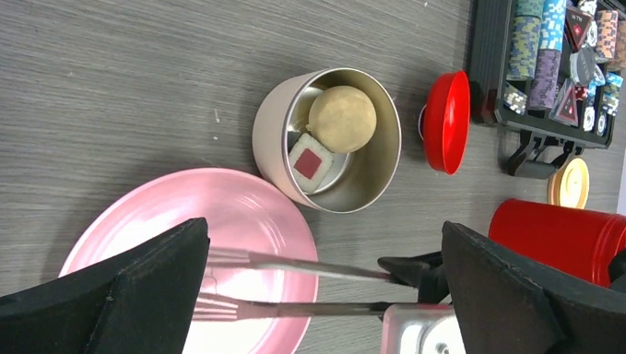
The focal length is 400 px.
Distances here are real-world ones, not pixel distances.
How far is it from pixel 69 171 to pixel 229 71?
13.5 cm

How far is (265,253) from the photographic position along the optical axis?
13.79 inches

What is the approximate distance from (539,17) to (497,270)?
0.456m

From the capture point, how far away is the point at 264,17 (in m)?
0.334

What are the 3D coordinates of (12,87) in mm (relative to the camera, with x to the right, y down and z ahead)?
(-184, -55, 250)

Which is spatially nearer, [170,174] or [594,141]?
[170,174]

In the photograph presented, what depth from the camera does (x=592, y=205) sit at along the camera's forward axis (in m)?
0.724

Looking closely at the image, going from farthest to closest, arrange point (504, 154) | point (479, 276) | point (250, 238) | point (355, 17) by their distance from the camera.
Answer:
point (504, 154), point (355, 17), point (250, 238), point (479, 276)

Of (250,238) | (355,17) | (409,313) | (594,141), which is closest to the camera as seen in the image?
(409,313)

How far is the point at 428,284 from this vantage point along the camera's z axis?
231mm

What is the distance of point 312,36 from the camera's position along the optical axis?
1.183ft

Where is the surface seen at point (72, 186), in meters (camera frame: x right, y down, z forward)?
(-0.161, 0.007, 0.272)

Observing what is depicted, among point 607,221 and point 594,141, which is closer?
point 607,221

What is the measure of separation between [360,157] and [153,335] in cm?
29.3

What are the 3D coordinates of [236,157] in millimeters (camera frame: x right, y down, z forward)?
(-63, -16, 333)

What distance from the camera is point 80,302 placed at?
0.247ft

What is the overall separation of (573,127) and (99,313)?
0.636 m

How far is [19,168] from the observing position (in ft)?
0.839

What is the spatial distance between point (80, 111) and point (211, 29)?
0.111m

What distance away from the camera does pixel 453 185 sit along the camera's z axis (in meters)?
0.491

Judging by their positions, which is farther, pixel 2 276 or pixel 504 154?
pixel 504 154

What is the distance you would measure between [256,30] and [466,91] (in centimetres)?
25.3

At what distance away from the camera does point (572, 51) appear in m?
0.515
